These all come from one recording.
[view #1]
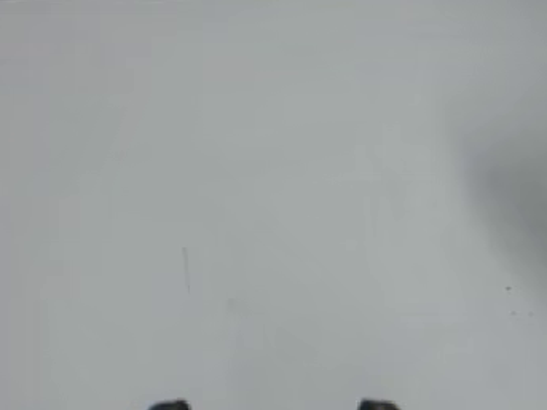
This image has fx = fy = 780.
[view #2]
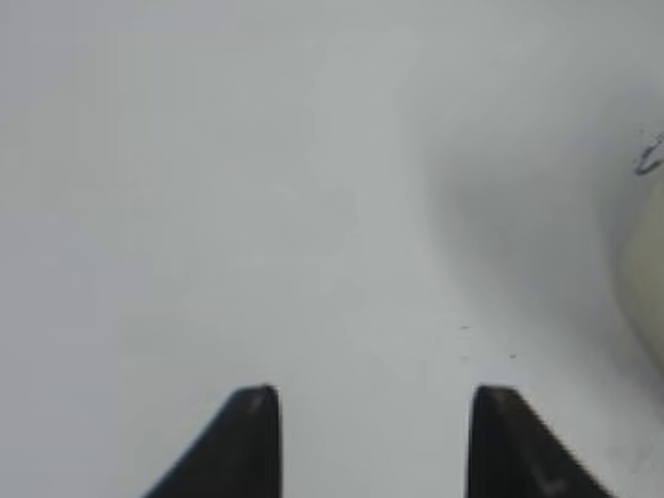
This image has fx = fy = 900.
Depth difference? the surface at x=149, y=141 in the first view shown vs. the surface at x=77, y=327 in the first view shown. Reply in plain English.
It's 11.6 cm farther away.
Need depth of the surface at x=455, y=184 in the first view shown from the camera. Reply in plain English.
The camera is 51.8 cm from the surface at x=455, y=184 in the first view shown.
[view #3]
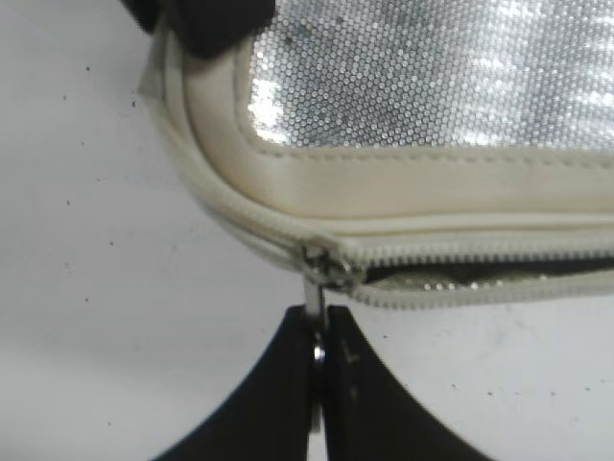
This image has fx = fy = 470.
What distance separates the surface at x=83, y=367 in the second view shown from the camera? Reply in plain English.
About 42.3 cm.
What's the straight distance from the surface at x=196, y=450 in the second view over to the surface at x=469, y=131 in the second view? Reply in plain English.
I get 48.4 cm.
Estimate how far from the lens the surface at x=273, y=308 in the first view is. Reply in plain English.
Roughly 44.5 cm from the viewpoint.
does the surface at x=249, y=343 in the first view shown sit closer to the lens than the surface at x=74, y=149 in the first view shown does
yes
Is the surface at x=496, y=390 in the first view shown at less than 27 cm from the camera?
no
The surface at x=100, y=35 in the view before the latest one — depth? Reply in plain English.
The surface at x=100, y=35 in the view before the latest one sits about 58.3 cm away.
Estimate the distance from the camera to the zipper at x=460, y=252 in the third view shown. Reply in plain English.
Depth: 9.5 cm.
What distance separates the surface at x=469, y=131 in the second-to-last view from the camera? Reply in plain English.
Estimated at 56.3 cm.
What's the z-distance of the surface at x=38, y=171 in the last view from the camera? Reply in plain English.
Estimated at 24.8 cm.
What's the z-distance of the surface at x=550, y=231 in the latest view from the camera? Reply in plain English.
Around 9.5 cm.
